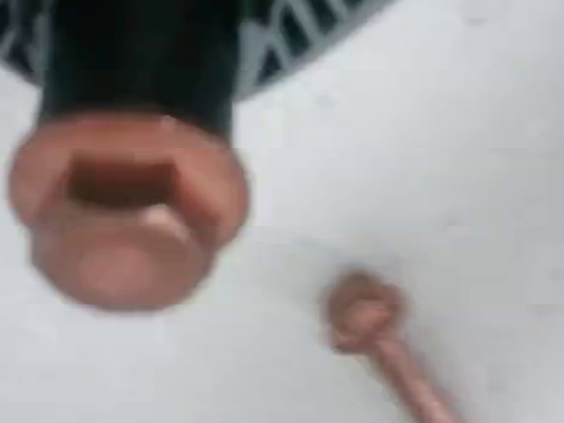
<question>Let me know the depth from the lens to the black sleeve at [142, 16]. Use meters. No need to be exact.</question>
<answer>0.10 meters</answer>
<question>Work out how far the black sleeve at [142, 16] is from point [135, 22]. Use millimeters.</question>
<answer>2 millimeters</answer>
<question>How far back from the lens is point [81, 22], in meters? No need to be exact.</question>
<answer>0.10 meters</answer>
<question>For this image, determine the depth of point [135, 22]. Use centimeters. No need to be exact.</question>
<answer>10 centimeters</answer>
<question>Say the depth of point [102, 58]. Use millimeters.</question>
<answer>98 millimeters</answer>
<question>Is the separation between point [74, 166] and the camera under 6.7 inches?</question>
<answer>Yes</answer>
